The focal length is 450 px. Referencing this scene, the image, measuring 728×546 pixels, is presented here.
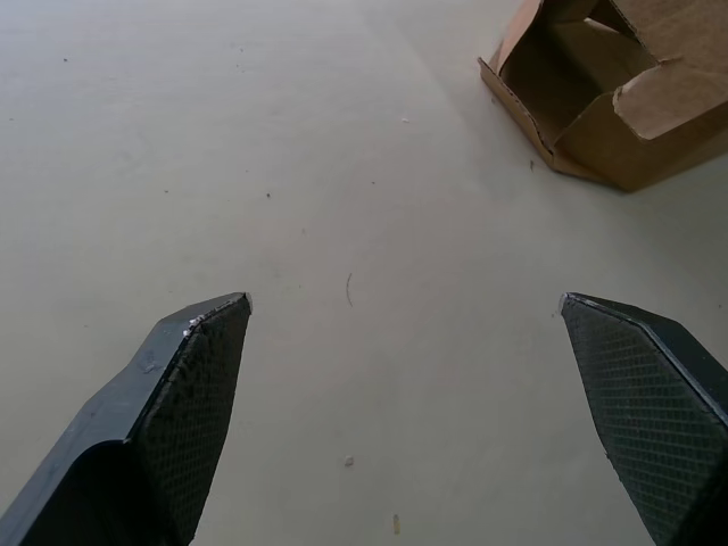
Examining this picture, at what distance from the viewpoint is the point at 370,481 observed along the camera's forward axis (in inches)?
4.31

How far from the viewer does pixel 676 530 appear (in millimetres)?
63

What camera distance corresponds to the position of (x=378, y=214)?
0.504 feet

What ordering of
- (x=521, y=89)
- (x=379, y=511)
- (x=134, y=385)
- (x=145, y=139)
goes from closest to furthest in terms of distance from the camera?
1. (x=134, y=385)
2. (x=379, y=511)
3. (x=145, y=139)
4. (x=521, y=89)

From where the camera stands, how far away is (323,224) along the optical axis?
14.7cm

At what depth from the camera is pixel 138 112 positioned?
15.0cm

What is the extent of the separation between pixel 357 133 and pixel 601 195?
0.11m

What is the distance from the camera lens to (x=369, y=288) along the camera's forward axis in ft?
0.46

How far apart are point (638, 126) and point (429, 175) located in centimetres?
7.1

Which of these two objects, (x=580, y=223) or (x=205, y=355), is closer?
(x=205, y=355)

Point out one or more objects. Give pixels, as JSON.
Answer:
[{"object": "box", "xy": [603, 91]}]

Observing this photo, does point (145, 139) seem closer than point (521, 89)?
Yes

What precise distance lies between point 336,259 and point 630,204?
134mm

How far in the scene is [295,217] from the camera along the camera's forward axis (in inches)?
5.71

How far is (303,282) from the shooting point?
13.5 cm

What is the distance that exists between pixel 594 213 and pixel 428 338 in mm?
98

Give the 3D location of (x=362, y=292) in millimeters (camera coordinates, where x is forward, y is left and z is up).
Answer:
(138, 1, -7)

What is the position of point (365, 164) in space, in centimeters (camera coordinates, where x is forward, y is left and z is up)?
(16.2, -0.1, 3.8)
